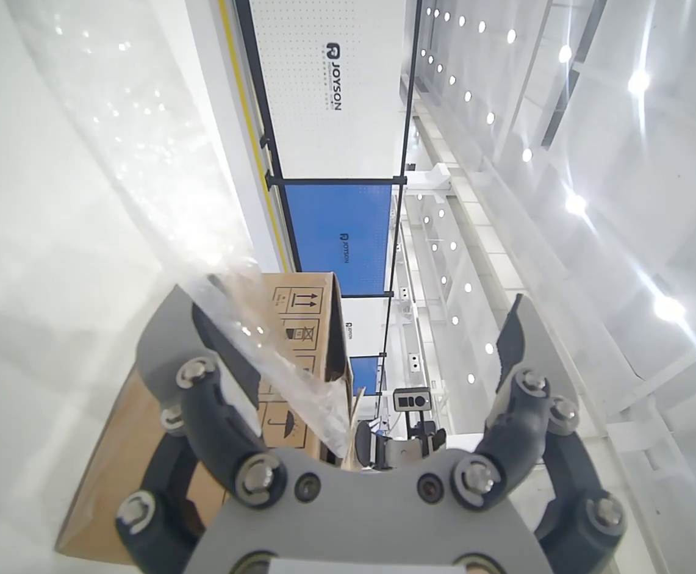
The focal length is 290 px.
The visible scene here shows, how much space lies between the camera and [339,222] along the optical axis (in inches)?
110.42

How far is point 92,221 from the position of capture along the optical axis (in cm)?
21.5

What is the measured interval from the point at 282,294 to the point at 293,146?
2.322 meters

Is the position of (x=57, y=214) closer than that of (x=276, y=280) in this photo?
Yes

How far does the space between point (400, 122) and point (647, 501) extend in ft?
23.250

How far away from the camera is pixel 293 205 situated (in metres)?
2.686

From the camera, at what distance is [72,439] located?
0.196 metres

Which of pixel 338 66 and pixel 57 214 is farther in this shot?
pixel 338 66

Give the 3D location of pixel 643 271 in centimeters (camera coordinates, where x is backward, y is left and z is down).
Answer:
(-448.6, -515.4, -26.9)

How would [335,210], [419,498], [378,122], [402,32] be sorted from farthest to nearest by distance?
[335,210] > [378,122] > [402,32] > [419,498]

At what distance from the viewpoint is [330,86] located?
78.08 inches

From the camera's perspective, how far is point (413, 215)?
980.3 centimetres

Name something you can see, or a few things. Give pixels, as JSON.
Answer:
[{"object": "clear strip", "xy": [277, 357]}]

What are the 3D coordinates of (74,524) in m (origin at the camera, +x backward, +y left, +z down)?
(-0.179, 0.174, 0.150)

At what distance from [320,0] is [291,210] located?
4.963 feet

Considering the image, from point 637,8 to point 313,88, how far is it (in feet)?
18.463

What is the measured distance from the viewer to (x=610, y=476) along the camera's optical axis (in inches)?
209.54

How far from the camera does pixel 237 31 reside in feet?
5.836
